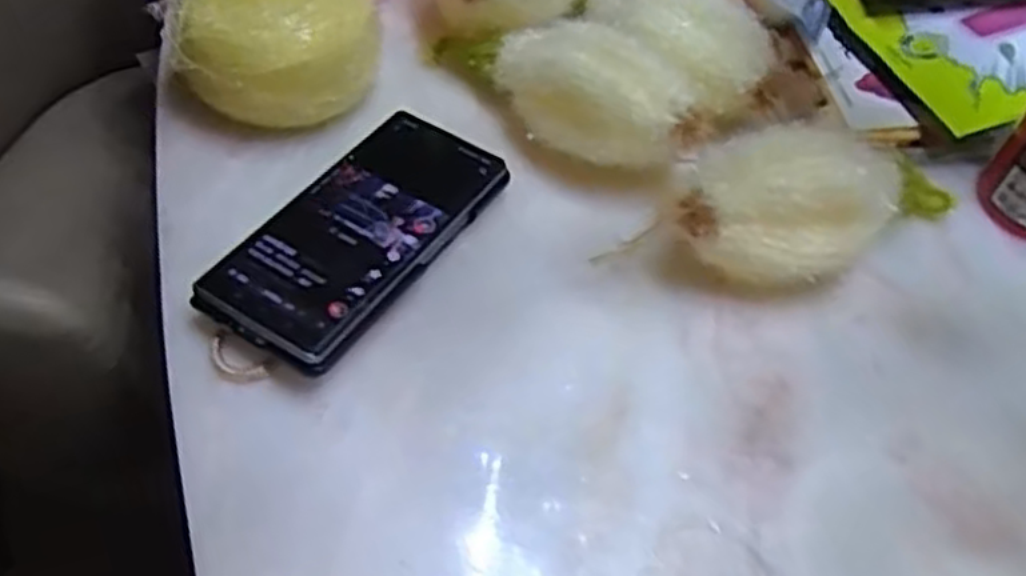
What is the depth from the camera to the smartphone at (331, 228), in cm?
46.3
